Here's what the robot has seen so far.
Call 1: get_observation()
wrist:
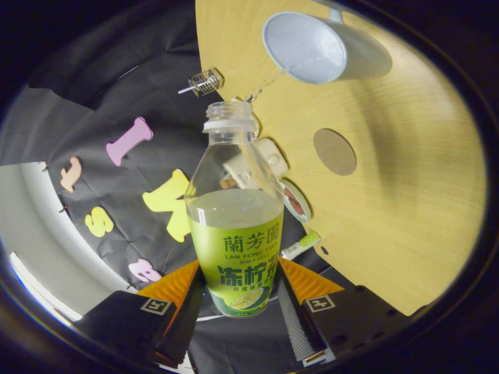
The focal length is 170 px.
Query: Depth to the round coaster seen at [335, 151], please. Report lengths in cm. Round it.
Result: 31
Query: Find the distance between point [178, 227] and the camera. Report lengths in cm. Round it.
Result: 78
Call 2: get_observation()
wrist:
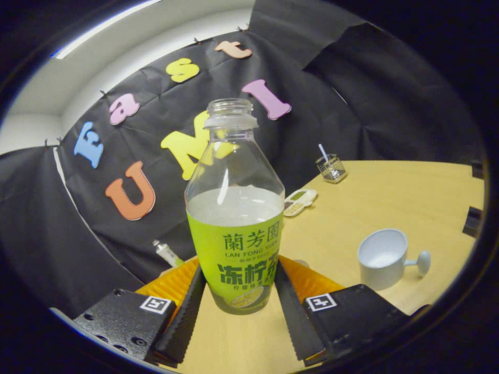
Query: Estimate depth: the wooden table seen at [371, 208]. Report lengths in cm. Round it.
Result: 36
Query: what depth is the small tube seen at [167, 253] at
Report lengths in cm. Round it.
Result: 53
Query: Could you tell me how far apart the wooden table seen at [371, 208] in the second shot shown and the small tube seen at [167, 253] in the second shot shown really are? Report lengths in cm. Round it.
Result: 70
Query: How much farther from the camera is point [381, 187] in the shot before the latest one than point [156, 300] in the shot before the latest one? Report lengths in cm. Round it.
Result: 17
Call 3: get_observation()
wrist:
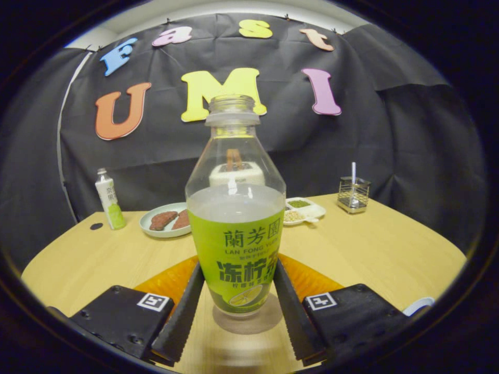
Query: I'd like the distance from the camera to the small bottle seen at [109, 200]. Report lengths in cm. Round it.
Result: 35
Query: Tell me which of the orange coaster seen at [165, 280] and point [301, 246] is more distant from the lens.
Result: point [301, 246]
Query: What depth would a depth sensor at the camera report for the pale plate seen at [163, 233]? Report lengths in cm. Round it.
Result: 35
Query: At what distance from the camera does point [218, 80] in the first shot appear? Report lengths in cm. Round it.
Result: 45
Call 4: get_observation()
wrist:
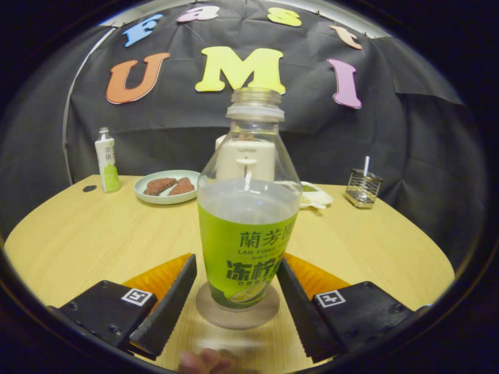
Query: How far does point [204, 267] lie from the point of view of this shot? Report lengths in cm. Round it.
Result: 19
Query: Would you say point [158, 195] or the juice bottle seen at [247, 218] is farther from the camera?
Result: point [158, 195]
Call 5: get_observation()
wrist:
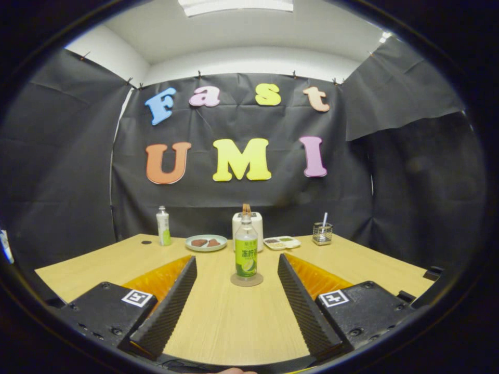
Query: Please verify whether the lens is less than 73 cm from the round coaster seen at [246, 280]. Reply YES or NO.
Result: YES
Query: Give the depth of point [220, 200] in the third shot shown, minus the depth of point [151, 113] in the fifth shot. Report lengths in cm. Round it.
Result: -84
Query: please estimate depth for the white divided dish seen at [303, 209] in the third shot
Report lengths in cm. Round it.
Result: 47
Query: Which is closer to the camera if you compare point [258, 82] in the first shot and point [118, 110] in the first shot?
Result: point [258, 82] in the first shot
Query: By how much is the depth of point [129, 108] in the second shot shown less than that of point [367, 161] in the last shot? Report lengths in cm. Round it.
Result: 32
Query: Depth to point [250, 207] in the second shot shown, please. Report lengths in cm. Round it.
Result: 9
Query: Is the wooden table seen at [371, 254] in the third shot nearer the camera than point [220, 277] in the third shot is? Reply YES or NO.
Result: NO
